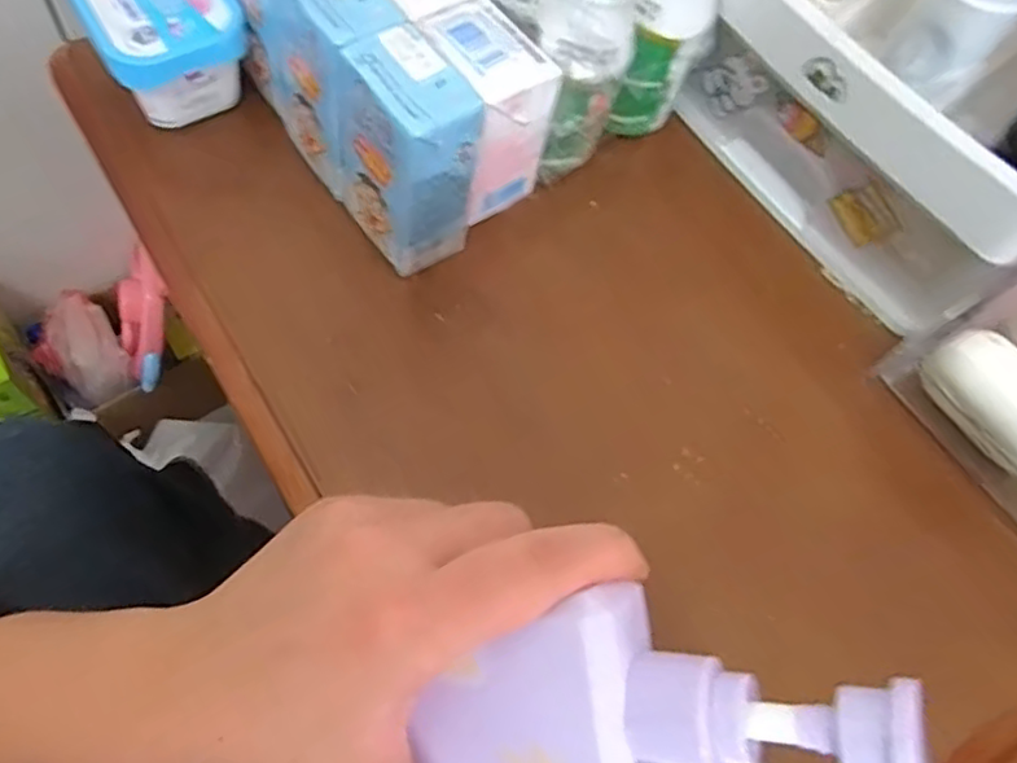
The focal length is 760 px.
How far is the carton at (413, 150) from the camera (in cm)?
30.8
